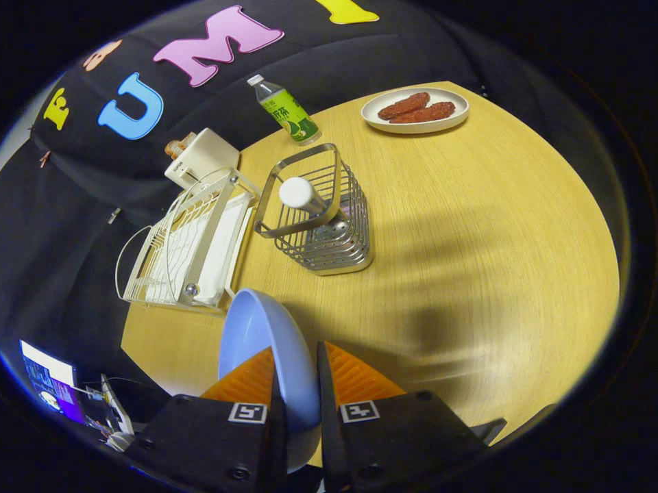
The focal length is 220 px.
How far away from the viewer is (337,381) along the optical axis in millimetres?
89

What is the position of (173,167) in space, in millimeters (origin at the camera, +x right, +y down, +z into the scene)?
(-349, -217, 396)

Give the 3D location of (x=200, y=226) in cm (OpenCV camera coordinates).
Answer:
(-29.6, -5.7, 45.9)

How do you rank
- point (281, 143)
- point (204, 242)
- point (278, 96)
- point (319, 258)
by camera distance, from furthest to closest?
point (281, 143), point (278, 96), point (204, 242), point (319, 258)

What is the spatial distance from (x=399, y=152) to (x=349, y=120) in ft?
0.686

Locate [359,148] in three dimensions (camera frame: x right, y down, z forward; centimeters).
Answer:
(5.3, -18.1, 33.1)

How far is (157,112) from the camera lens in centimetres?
45.4

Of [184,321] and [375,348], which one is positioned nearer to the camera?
[375,348]

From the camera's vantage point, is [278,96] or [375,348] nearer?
[375,348]

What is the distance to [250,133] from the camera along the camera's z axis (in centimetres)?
63.3

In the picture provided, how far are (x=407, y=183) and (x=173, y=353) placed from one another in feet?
1.591

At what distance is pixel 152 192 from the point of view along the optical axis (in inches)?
31.20

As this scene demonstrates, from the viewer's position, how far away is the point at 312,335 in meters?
0.204

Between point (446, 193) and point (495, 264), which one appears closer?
point (495, 264)

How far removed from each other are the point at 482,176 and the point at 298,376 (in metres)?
0.271

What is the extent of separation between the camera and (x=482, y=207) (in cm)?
18.3

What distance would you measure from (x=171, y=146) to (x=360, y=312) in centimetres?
63.7

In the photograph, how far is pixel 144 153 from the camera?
0.594m

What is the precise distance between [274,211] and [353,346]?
26.6 centimetres

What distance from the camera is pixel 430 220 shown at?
0.681 feet

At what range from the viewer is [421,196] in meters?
0.229

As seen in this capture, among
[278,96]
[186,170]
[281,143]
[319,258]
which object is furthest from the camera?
[281,143]
